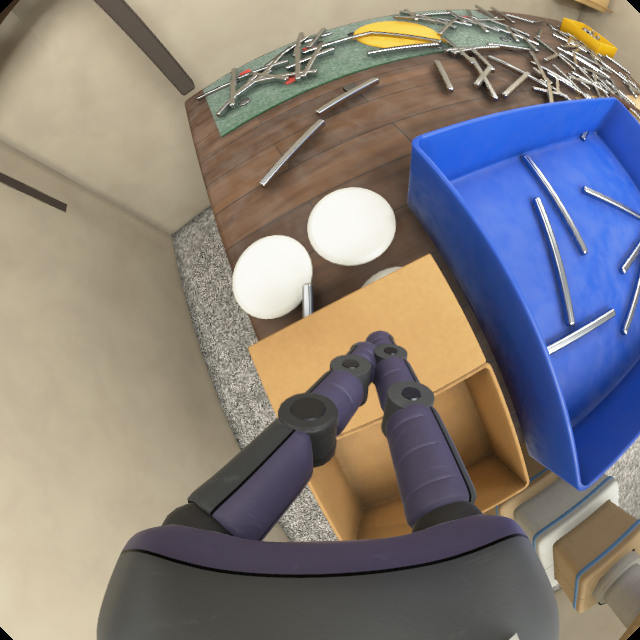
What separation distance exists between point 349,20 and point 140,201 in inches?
50.91

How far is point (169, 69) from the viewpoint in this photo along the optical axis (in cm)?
43.7

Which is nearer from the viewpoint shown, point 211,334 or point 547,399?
point 547,399

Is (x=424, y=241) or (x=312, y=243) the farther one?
(x=312, y=243)

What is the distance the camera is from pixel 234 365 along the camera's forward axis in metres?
1.207

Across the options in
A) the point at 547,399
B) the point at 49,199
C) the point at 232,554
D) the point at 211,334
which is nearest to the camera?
the point at 232,554

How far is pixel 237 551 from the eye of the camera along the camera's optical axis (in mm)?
32

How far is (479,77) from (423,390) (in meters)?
0.708

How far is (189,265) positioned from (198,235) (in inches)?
7.18

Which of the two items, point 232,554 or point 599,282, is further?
point 599,282

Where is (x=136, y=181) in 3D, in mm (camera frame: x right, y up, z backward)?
(-872, 658, -939)

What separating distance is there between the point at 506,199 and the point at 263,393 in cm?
112.7

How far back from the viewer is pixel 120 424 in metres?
0.624

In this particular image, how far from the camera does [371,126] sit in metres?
0.414

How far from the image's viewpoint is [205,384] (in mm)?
1152

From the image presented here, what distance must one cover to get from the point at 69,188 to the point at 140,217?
0.484 metres

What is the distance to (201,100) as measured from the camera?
566mm

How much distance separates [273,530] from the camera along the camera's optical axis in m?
0.970

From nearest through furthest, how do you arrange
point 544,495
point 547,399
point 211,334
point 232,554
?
point 232,554
point 547,399
point 544,495
point 211,334

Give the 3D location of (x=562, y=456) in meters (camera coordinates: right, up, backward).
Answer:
(0.272, -0.153, -0.182)

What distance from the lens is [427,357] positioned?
0.760ft

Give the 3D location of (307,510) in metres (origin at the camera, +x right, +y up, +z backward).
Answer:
(-0.059, -0.894, -1.033)

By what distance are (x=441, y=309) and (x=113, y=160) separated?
1.327 m
